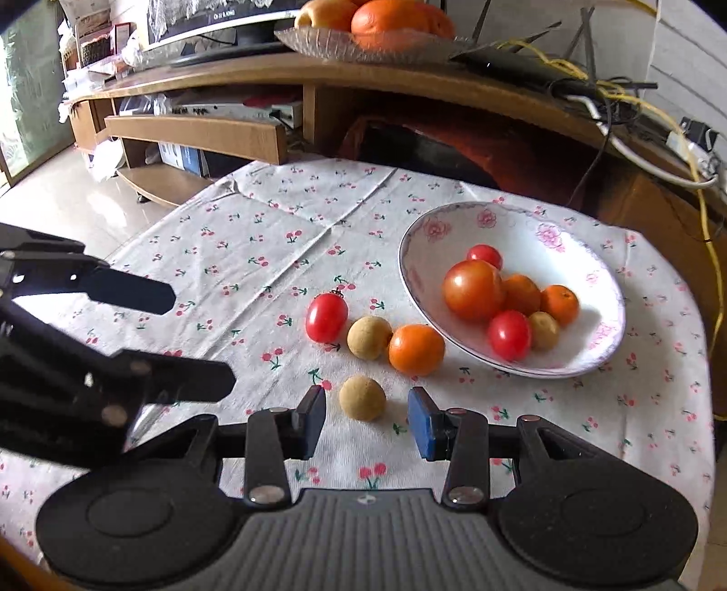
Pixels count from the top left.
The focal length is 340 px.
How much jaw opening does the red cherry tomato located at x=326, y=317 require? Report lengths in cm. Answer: 2.6 centimetres or so.
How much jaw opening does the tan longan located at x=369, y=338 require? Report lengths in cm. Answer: 2.4 centimetres or so.
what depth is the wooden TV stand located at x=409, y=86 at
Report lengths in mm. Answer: Depth: 281 millimetres.
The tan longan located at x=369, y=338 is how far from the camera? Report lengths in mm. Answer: Approximately 197 millimetres.
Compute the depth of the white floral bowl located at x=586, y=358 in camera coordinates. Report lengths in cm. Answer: Approximately 18.0 centimetres.
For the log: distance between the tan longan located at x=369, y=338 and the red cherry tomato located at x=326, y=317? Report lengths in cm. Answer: Looks like 3.1 centimetres.
